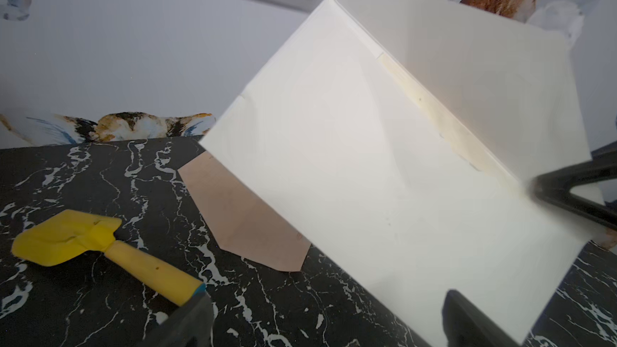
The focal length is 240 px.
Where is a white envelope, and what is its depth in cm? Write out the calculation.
Location: (396, 177)
Endpoints: (302, 24), (574, 258)
Size in the image = √((574 − 302)² + (258 − 24)²) = 359 px
True size ≈ 20.8 cm
Distance = focal length × true size ÷ size in the image = 240 × 20.8 ÷ 359 = 13.9 cm
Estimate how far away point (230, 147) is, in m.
0.116
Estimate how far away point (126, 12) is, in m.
0.361
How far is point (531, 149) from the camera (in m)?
0.138
